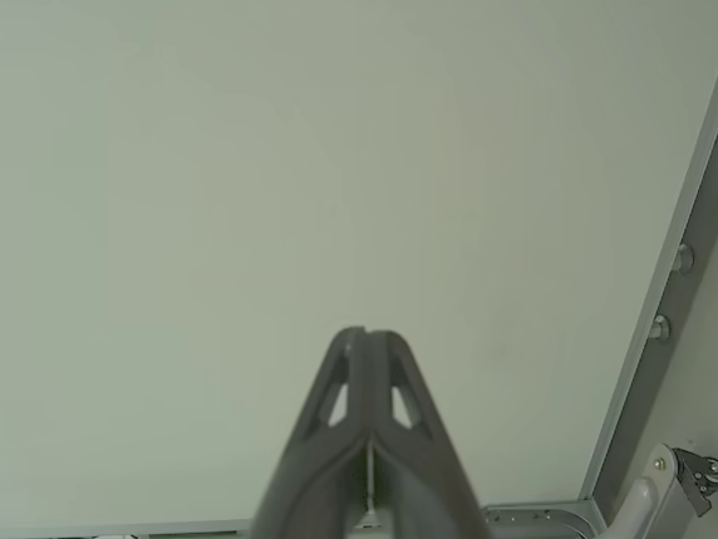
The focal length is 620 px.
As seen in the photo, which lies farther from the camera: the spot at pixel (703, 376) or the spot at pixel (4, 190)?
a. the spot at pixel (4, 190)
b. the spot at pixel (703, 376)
b
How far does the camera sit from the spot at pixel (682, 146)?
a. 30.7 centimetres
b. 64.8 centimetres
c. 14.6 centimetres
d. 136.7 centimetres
b
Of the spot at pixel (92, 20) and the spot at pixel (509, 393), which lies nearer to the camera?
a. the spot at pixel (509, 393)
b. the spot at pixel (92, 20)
b
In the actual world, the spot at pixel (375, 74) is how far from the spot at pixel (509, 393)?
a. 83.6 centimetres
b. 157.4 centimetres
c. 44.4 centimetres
c
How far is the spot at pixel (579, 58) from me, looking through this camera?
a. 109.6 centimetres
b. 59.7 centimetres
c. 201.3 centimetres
b
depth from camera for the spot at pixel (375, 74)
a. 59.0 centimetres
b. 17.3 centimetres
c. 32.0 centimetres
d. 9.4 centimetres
a
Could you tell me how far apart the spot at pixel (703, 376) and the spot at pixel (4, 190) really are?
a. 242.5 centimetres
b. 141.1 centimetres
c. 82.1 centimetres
c
